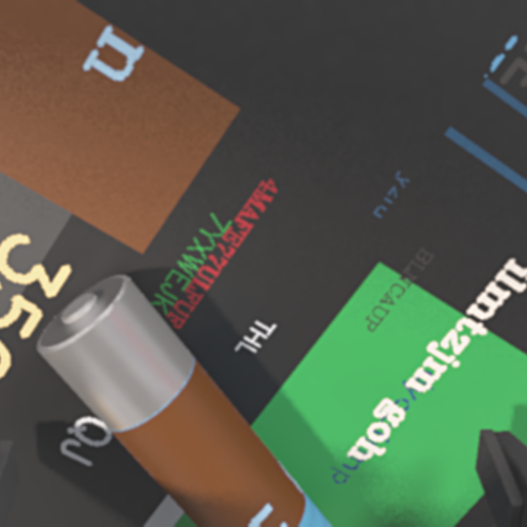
Can you confirm the jaws are lined up with the point at x=277, y=163 to within 2 cm? Reply YES or NO.
=> NO.
What advance is still needed to bring the fingertips level with the point at x=277, y=163?
=> 1.2 cm.
How much up-down offset separates the battery from the TCP's approach line in the tool frame?
=> 1.5 cm up.
How far would my fingertips travel in a straight line to get to the book?
=> 3.7 cm.
How big is the sideways gap from the hand to the battery, and which way?
=> 1.2 cm left.
Does the point at x=413, y=294 lie closer than 3 cm to the tips of the claw? Reply YES or NO.
=> NO.
What's the camera's distance to the point at x=381, y=193?
=> 14.3 cm.
what is distance of the battery to the camera
=> 13.7 cm.
